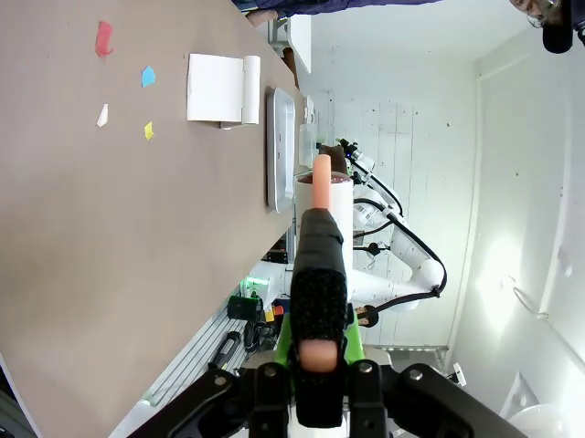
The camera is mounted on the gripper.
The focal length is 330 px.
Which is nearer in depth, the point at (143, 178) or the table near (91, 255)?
The table near (91, 255).
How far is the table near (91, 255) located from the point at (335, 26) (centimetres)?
364.3 centimetres.
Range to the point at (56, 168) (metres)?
0.226 metres.
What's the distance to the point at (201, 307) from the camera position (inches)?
20.8 inches.
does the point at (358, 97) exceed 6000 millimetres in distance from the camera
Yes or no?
No.
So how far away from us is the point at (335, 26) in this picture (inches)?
123.2 inches.
